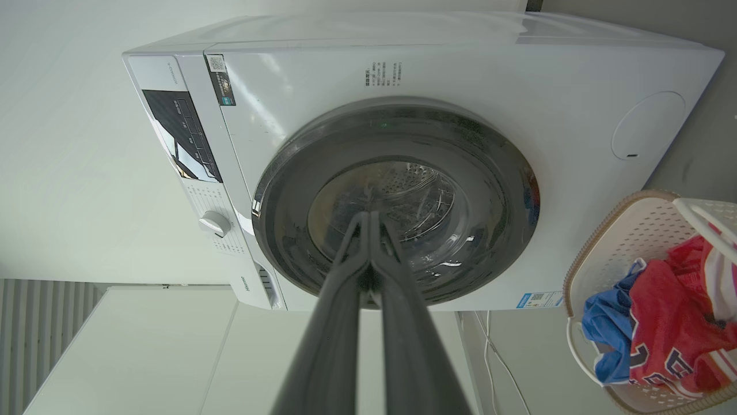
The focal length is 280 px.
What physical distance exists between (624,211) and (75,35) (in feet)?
4.595

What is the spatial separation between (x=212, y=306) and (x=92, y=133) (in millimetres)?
919

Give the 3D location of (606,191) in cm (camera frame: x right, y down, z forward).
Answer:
(42.3, -2.4, 48.8)

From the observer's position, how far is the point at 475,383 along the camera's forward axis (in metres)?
1.259

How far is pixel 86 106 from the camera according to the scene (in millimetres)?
931

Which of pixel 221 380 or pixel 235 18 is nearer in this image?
pixel 235 18

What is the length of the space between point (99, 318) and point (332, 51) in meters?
1.820

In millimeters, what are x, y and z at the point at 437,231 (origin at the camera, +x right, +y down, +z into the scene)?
(153, 57, 602)

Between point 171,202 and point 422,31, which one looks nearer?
point 422,31

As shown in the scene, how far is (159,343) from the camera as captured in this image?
1.281m

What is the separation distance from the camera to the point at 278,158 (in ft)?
1.274

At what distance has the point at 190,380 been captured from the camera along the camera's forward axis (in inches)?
45.34

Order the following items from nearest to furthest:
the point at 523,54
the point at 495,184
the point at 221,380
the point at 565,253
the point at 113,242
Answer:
the point at 523,54
the point at 495,184
the point at 565,253
the point at 221,380
the point at 113,242

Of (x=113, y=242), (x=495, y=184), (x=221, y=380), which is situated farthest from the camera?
(x=113, y=242)

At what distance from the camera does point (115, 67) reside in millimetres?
855

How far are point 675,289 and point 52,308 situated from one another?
2.727 m

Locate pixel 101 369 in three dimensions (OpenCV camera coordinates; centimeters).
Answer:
(-114.0, 71.0, 117.5)

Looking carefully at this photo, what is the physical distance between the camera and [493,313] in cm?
121.8

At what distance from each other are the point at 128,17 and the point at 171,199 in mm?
667

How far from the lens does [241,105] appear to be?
39.0cm

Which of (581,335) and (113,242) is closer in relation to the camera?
(581,335)

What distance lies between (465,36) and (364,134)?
19.0cm

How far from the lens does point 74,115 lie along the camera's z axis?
37.32 inches
